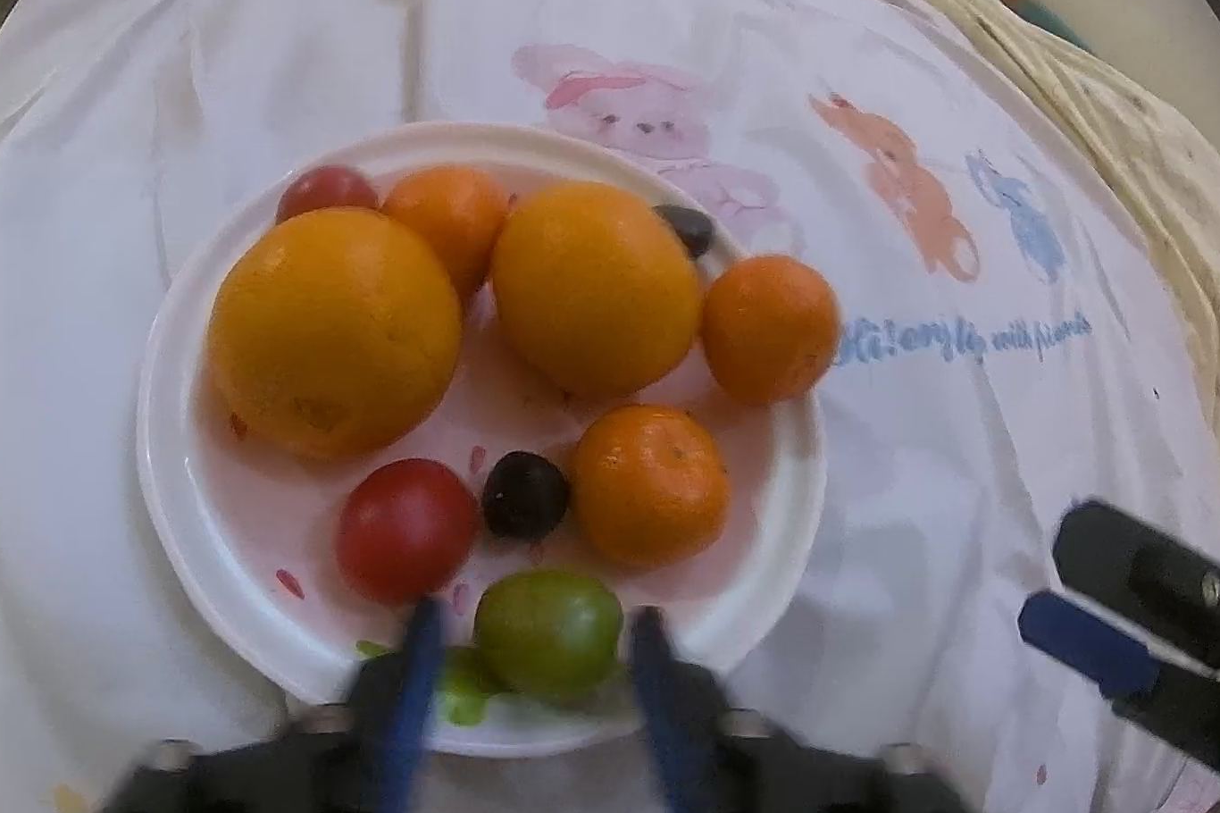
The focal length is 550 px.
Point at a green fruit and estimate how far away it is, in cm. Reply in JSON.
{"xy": [549, 635], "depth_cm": 10.7}
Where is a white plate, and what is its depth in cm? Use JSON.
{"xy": [173, 478], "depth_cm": 11.2}
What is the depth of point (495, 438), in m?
0.159
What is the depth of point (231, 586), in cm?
10.8
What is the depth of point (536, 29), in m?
0.216
